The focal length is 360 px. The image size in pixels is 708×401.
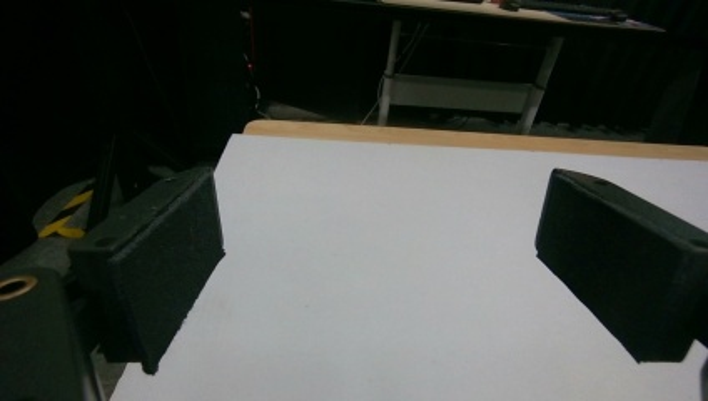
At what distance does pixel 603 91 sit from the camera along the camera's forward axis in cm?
231.5

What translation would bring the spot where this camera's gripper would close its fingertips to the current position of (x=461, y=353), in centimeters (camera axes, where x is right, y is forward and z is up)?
(6.0, 12.4, -9.7)

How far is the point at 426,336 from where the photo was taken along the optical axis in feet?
0.800

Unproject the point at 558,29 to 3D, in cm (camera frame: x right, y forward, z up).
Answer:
(67.2, 118.3, 56.4)

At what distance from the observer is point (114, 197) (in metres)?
1.262

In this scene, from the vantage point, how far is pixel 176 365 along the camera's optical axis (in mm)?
212

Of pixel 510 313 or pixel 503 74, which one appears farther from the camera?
pixel 503 74

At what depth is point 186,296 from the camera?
0.079 m

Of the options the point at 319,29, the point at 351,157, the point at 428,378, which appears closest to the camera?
the point at 428,378

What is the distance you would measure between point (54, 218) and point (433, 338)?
1486 millimetres

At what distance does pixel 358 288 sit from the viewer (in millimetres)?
275

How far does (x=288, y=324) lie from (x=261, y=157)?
0.783 ft

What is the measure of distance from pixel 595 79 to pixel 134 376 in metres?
2.784

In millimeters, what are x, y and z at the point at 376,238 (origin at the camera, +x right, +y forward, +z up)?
(20, 326, -33)

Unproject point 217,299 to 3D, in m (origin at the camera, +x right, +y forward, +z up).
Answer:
(-0.096, 0.254, -0.070)

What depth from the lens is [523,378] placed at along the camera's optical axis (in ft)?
0.736

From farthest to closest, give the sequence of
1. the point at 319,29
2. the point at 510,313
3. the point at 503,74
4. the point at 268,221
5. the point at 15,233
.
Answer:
the point at 503,74 > the point at 319,29 > the point at 15,233 > the point at 268,221 > the point at 510,313

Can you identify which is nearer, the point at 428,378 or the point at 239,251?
the point at 428,378

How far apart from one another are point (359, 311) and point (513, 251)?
16.1cm

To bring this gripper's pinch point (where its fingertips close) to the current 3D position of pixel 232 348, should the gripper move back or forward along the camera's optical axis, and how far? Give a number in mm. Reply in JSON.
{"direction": "forward", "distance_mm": 113}

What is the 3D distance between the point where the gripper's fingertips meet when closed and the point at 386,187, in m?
0.290

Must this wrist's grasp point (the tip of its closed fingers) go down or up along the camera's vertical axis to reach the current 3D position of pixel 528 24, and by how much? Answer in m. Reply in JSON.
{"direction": "up", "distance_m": 0.577}

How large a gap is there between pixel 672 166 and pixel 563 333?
0.436 metres

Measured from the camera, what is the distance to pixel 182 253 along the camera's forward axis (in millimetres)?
77

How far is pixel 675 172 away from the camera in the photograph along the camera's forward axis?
50.4cm

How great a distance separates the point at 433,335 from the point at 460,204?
0.175 metres

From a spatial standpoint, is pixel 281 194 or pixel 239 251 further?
pixel 281 194
